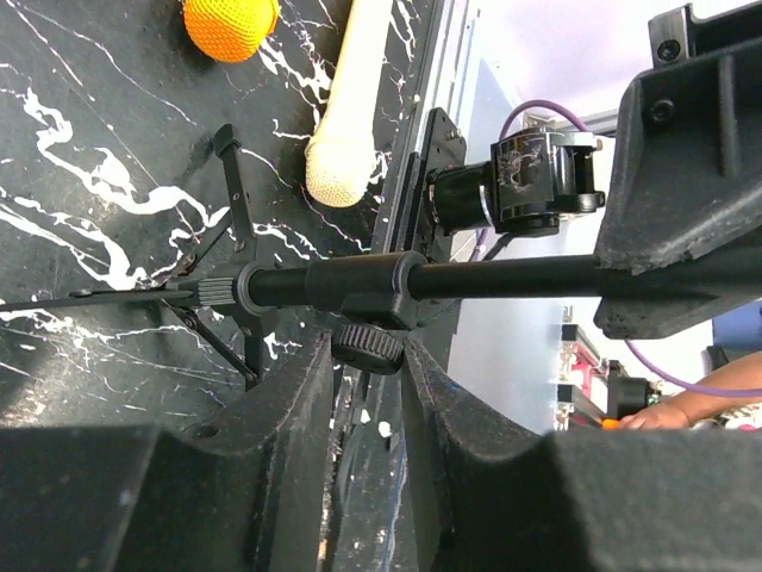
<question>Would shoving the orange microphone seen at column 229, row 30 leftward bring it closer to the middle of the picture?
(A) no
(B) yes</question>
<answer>(A)</answer>
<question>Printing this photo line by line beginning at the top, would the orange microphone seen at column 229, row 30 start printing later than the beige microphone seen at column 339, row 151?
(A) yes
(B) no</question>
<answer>(B)</answer>
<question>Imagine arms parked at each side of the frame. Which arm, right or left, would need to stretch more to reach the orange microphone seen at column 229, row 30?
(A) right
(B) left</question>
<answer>(A)</answer>
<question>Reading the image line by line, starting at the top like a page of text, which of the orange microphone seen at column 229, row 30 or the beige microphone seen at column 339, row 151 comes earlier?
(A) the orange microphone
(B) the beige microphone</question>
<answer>(A)</answer>
